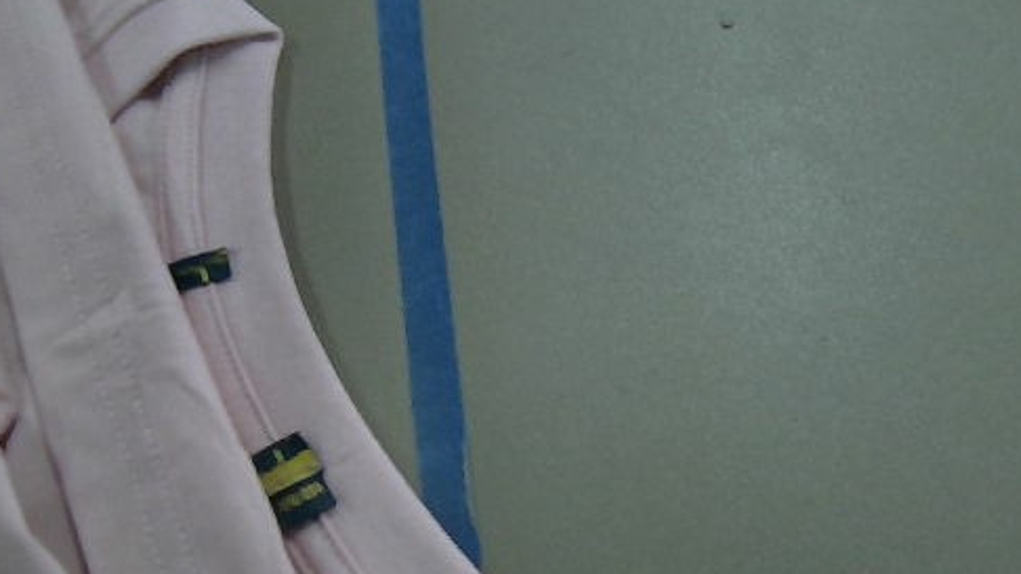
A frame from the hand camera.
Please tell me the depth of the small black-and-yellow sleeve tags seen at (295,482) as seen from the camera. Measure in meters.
It's roughly 0.187 m from the lens.
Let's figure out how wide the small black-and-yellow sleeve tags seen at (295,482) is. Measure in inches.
Probably around 0.5 in.
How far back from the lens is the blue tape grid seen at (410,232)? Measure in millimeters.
Depth: 205 mm.
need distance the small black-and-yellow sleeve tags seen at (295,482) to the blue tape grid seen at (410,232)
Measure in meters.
Best guess: 0.058 m.
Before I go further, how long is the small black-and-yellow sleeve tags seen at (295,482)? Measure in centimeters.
It measures roughly 1.7 cm.
